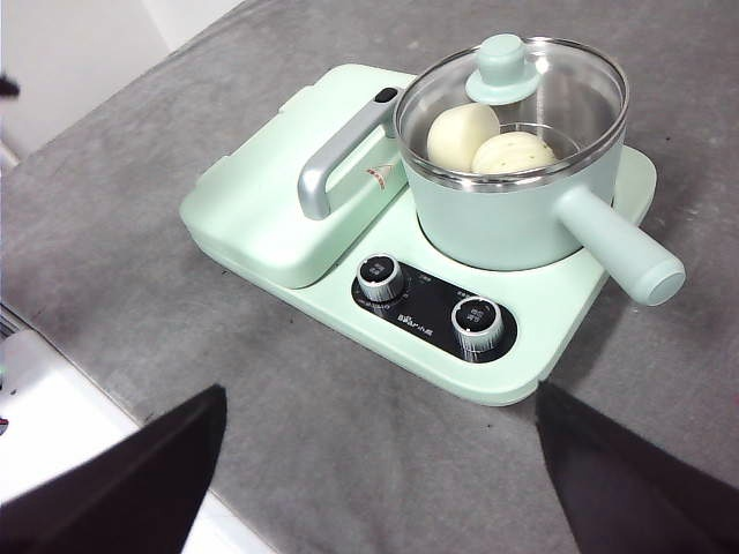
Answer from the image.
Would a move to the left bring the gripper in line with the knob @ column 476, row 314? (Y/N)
N

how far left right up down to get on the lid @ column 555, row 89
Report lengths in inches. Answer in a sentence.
In the wrist camera view, aligning the jaws with the lid @ column 555, row 89 takes a move of 5.2 inches to the right and 2.4 inches up.

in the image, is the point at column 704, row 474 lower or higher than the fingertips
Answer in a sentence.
In the image, the point at column 704, row 474 appears lower than the fingertips.

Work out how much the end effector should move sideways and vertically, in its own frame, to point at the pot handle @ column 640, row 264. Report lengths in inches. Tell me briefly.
Go 5.6 inches to the right and 1.0 inches down.

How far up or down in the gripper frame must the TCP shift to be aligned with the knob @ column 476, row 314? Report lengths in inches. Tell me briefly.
Shift 3.1 inches down.

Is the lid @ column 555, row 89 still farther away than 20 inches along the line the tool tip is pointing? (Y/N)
N

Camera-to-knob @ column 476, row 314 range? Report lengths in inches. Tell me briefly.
The knob @ column 476, row 314 sits 13.7 inches from the camera.

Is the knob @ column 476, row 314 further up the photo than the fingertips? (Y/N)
Y.

